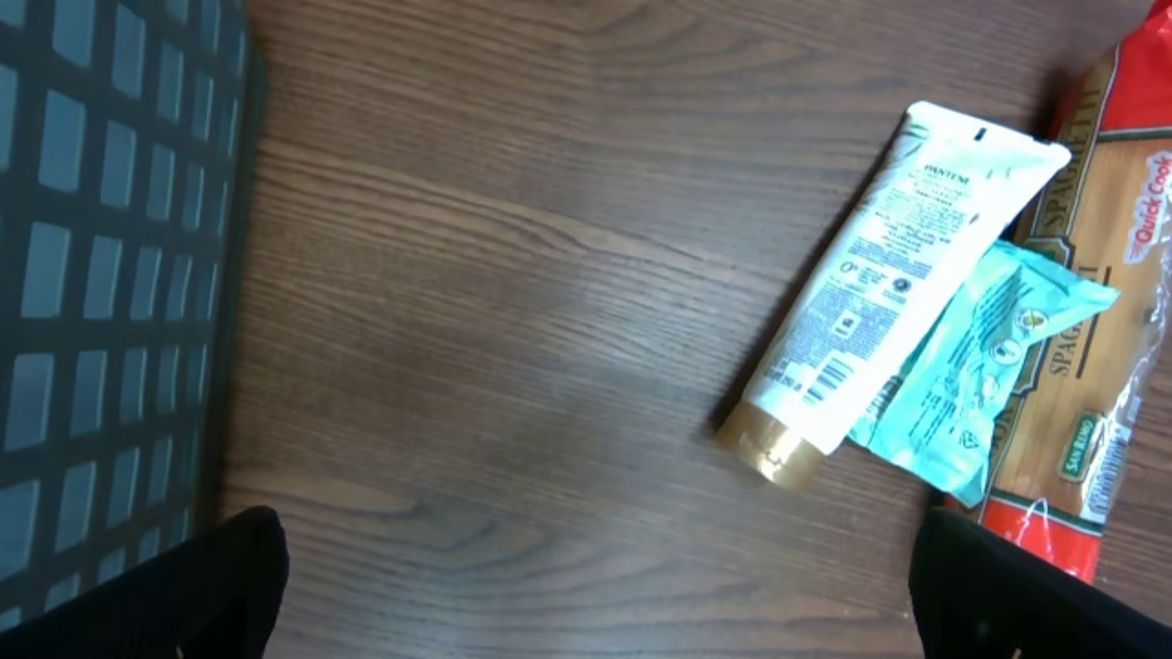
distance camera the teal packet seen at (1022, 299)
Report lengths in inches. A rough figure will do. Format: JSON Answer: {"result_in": 11}
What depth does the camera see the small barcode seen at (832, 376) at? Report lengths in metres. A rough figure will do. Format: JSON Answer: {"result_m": 0.27}
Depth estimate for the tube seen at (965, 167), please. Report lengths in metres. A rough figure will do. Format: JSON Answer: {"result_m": 0.29}
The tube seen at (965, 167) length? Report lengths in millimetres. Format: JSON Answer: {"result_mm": 208}
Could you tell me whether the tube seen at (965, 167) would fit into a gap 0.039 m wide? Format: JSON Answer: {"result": false}
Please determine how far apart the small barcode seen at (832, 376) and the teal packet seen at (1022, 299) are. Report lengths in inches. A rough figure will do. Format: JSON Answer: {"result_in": 4}
